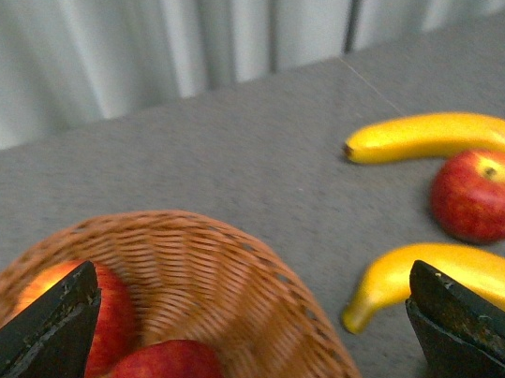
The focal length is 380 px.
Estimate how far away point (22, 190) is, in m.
0.40
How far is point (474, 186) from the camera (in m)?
0.27
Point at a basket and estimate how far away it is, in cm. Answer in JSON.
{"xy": [205, 283], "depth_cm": 27.7}
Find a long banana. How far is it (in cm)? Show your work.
Pixel: (438, 135)
Edges: (426, 114), (429, 156)
Span in the image = √((429 - 426)² + (156 - 114)²) = 42 px
True span ≈ 4.1 cm
Depth = focal length × true span / span in the image = 380 × 4.1 / 42 = 37.1 cm
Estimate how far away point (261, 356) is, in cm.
24.5
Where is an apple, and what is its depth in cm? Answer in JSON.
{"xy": [471, 186], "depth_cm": 27.3}
